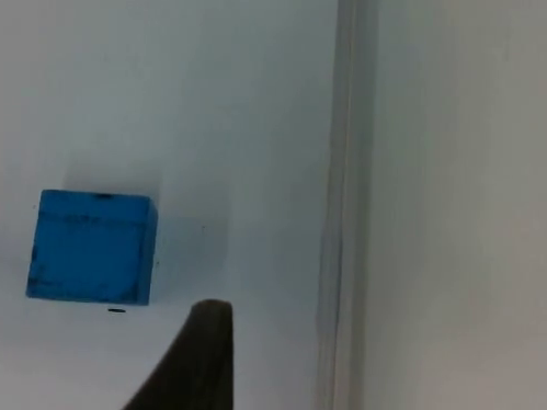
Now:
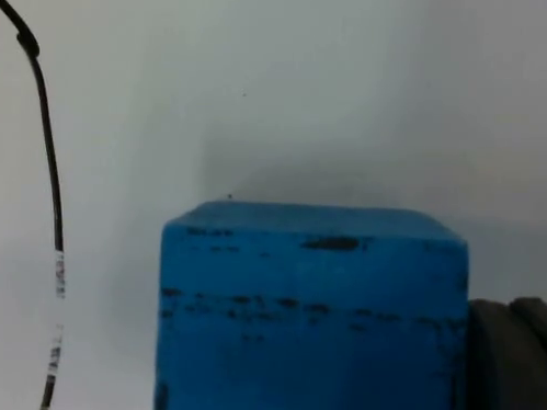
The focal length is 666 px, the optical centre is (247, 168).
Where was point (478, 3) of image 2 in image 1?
[144, 124]
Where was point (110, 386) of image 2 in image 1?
out of view
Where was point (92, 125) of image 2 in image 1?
out of view
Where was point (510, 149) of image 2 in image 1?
[157, 182]
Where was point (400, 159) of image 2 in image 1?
[112, 188]
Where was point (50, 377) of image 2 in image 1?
out of view
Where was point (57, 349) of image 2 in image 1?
out of view
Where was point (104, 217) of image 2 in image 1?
out of view
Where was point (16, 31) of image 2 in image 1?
out of view
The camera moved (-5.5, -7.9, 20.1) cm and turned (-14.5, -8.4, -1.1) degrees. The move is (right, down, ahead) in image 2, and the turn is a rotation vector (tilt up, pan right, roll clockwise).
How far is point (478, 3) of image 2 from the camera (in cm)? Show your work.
Same point in image 1: (144, 124)
Lens distortion: small
With the camera's turn undone = (144, 124) rotated by (14.5, 8.4, 1.1) degrees = (243, -52)
Shift in x = 243 - 478 = -235 px
Pixels from centre = 243 - 247 = -4 px
Depth = (focal length * move right - pixels from centre * move ahead) / shift = (666 * (-5.5) - (-4) * 20.1) / (-235) = (-3663 - (-80.4)) / (-235) = -3582.6 / (-235) = 15.2 cm
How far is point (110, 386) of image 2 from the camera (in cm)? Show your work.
Same point in image 1: out of view, so can't triangulate
Depth ~ 16.5 cm
